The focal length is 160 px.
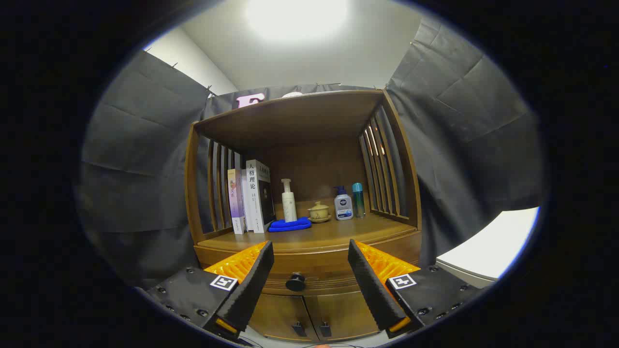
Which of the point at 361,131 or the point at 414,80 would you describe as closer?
the point at 361,131

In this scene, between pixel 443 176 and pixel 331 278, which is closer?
pixel 331 278

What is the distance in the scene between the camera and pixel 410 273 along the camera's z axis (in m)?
0.064

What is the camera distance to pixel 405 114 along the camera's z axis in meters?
1.105

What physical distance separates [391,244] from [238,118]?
1.683 feet

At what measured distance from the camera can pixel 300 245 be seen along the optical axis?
0.318 metres

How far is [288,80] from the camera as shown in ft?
6.200

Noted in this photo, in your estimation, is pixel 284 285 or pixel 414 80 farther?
pixel 414 80

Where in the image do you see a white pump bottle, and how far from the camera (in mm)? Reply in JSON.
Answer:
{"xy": [288, 200], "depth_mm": 542}

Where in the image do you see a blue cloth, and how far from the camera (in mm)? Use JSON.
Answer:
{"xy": [290, 224], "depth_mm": 469}

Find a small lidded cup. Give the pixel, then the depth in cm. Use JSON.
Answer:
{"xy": [319, 211], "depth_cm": 54.4}

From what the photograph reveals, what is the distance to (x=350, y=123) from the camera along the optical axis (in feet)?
1.632

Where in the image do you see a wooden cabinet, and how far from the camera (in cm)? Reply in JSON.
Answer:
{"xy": [309, 256], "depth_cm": 26.7}

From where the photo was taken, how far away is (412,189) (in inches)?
11.32

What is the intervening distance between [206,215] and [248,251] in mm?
925

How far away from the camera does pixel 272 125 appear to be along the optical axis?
1.501ft

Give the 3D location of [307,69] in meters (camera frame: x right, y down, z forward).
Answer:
(-0.078, -1.766, 1.668)

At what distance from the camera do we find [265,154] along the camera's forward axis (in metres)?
0.677

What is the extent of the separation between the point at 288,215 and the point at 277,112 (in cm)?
37.9

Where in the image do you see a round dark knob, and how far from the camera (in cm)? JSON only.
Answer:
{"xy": [295, 281], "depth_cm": 23.0}

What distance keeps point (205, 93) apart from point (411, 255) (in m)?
1.868

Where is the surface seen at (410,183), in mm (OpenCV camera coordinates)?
(207, 7, 293)

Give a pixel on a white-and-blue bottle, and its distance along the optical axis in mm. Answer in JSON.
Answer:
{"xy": [343, 204], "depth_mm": 548}
